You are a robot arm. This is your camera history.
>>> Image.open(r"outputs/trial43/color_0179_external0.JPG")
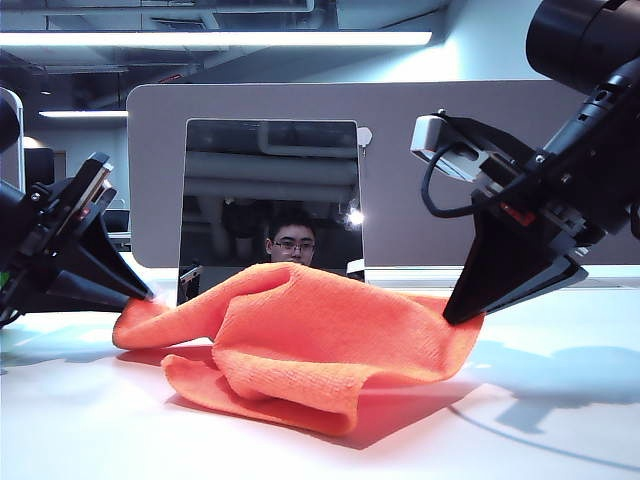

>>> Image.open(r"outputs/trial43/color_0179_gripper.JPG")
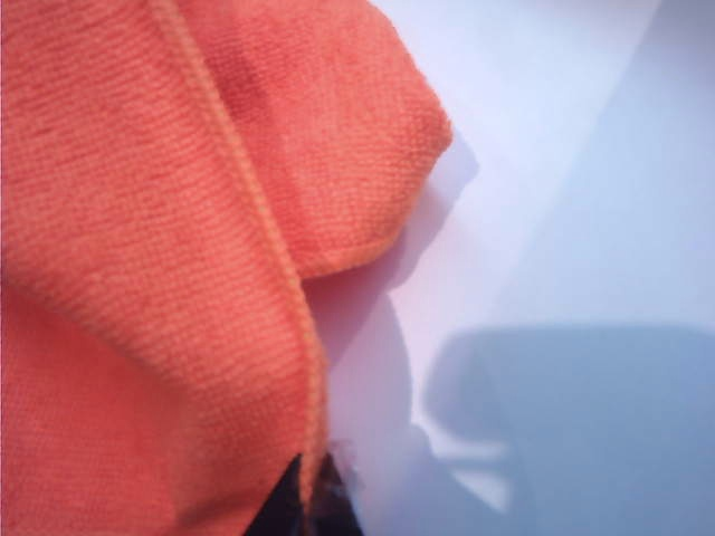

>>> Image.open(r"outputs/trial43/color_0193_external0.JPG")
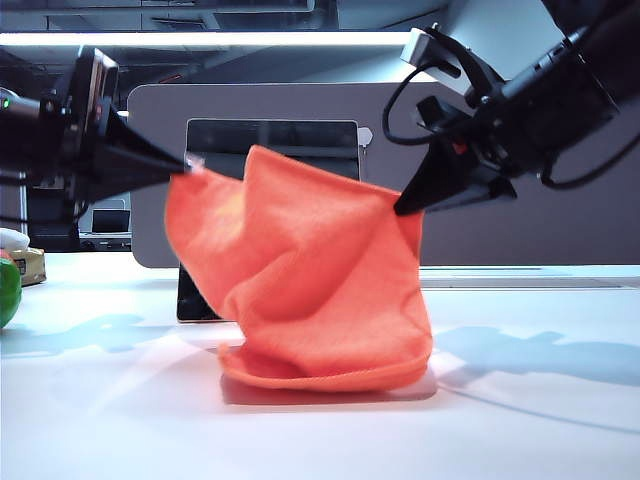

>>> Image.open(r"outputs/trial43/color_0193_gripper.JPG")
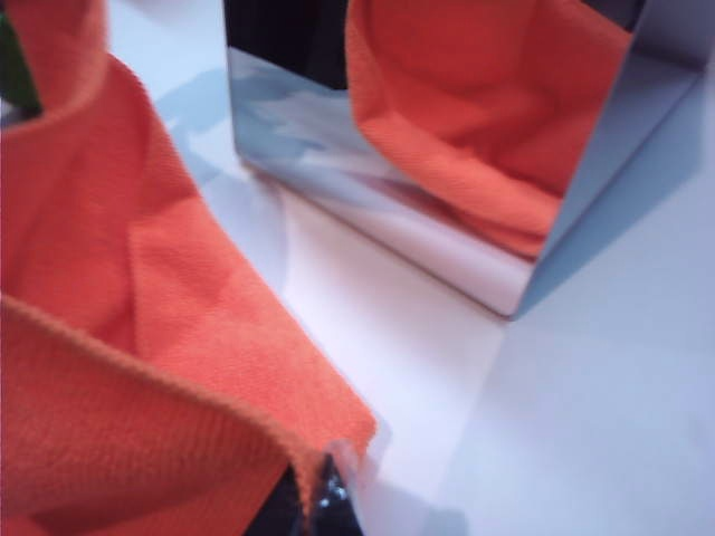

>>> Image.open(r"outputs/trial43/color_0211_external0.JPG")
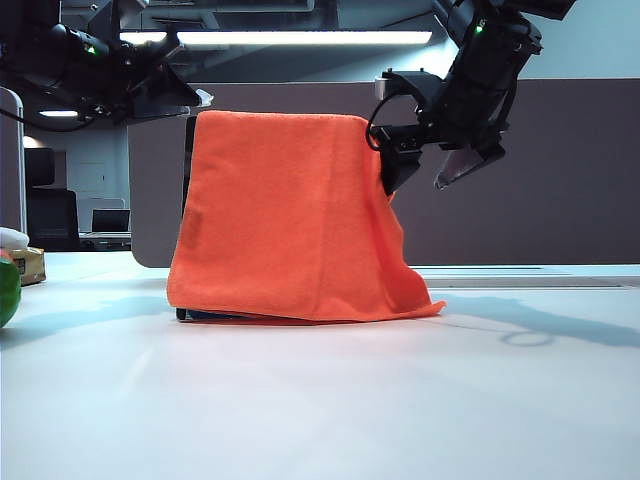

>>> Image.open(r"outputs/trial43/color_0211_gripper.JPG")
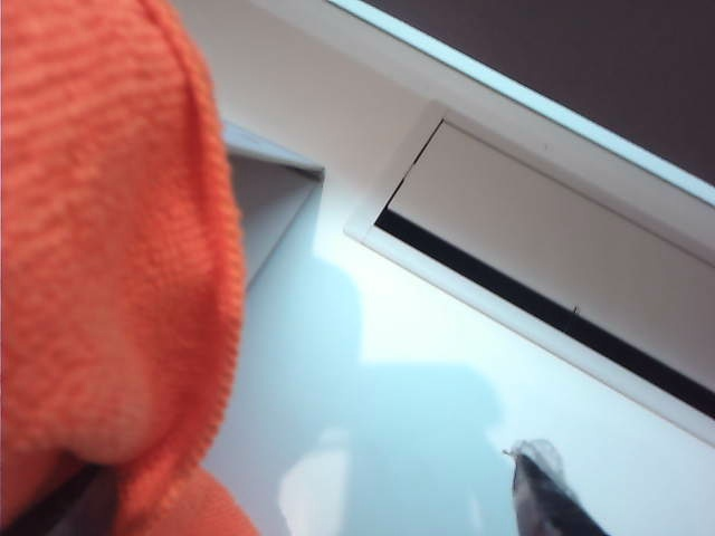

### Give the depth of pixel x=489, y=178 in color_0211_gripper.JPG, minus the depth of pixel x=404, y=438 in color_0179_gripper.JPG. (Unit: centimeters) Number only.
18.2

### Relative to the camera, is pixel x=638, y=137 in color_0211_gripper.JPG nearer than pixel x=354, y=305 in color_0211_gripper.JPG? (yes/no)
no

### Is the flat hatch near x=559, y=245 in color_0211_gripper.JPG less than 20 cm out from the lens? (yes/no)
no

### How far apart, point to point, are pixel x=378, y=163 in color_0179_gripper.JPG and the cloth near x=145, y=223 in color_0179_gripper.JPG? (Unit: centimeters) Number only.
5.1

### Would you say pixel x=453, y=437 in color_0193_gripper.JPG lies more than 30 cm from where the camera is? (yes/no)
no

